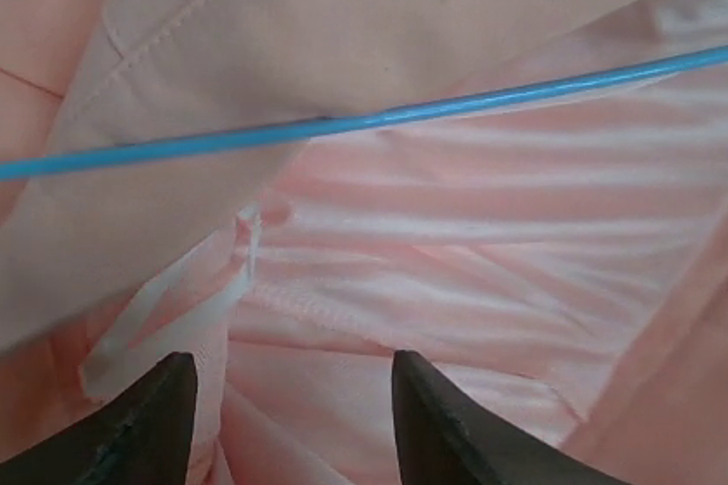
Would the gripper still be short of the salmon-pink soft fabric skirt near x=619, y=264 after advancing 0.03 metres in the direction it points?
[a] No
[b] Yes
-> [b] Yes
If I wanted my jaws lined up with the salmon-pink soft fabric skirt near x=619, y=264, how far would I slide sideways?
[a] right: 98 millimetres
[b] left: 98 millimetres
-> [a] right: 98 millimetres
